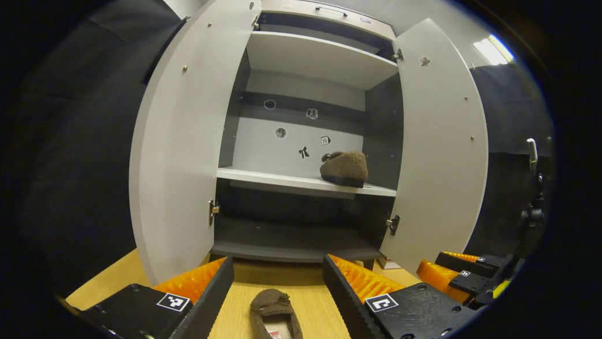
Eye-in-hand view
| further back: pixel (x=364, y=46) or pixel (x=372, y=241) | Pixel (x=364, y=46). |
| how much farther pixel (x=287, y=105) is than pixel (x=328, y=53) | 17.2cm. |
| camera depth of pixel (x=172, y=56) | 12.6cm. |
